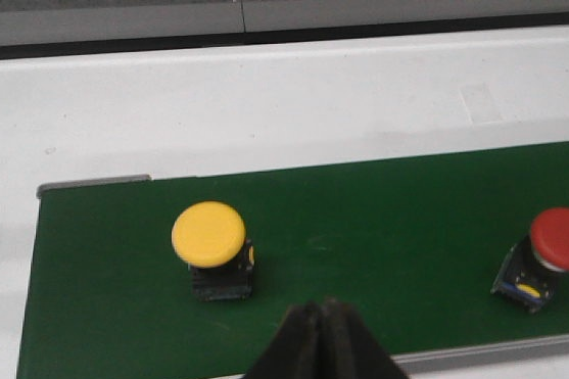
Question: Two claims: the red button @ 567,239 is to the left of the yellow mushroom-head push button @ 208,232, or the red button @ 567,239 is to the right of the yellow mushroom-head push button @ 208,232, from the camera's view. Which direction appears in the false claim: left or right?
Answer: left

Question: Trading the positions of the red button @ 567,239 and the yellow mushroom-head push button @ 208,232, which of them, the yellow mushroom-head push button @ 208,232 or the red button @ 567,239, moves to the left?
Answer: the red button

